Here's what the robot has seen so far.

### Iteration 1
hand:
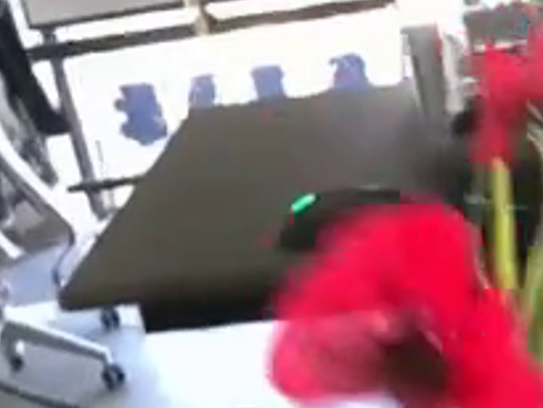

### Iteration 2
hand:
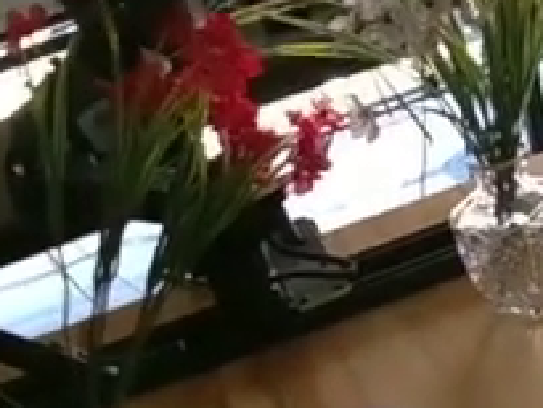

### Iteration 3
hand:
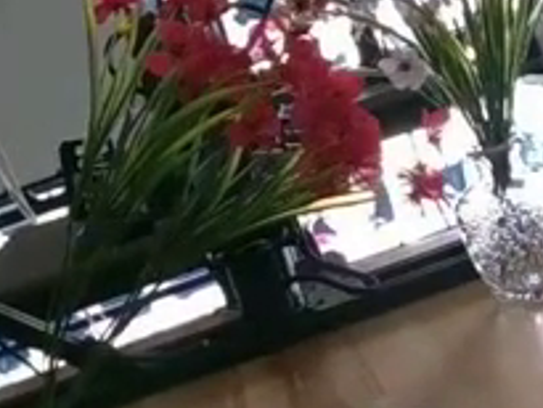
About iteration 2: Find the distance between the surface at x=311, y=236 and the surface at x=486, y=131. They're about 0.9 feet apart.
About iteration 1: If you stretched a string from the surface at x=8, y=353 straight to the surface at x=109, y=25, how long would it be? I get 3.8 feet.
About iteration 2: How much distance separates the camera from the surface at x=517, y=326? 2.1 feet or so.
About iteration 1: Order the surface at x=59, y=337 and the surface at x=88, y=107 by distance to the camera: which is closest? The surface at x=59, y=337, by the look of it.
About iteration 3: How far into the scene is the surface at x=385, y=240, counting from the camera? 2.9 feet or so.
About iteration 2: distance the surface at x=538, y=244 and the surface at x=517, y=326 Just about 0.2 feet.
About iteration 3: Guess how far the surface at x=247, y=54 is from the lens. It's roughly 1.9 feet from the lens.
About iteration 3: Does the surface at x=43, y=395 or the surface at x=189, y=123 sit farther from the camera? The surface at x=43, y=395, it's more distant.
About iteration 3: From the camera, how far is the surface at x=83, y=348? 2.5 feet from the camera.
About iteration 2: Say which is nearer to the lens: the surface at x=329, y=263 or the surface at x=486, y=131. The surface at x=486, y=131 is nearer.
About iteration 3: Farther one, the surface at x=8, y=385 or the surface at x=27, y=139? It would be the surface at x=27, y=139.
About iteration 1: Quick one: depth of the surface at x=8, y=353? 8.4 feet.
